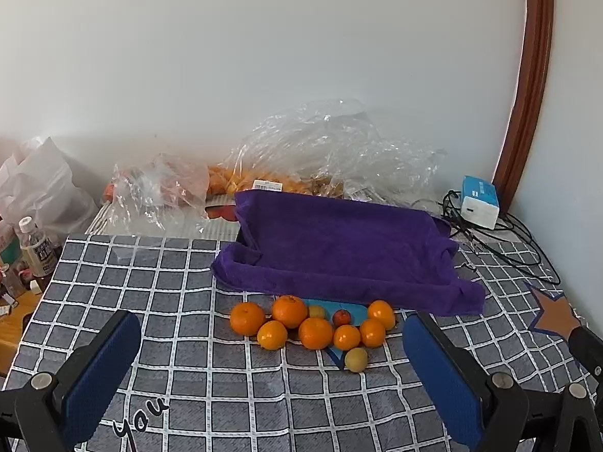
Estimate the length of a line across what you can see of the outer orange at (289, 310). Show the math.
Actual size ≈ 4.1 cm
Opposite edges: (274, 300), (303, 320)
Size in the image = √((303 - 274)² + (320 - 300)²) = 35 px
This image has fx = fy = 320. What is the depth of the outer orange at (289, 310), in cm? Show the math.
Distance = focal length · actual size / size in the image = 320 · 4.1 / 35 = 37.5 cm
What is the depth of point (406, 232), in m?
0.53
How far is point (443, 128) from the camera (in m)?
0.64
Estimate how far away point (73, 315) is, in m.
0.34
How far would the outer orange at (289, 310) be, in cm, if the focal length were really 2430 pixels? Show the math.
Distance = focal length · actual size / size in the image = 2430 · 4.1 / 35 = 284.7 cm
